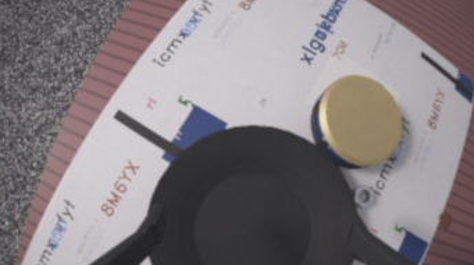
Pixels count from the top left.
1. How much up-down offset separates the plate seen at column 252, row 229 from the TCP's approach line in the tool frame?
0.057 meters down
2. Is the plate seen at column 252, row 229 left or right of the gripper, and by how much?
0.001 meters to the left
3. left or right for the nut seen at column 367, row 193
Right
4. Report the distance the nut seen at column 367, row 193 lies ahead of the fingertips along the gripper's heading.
0.088 meters
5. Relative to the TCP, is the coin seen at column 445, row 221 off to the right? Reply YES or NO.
YES
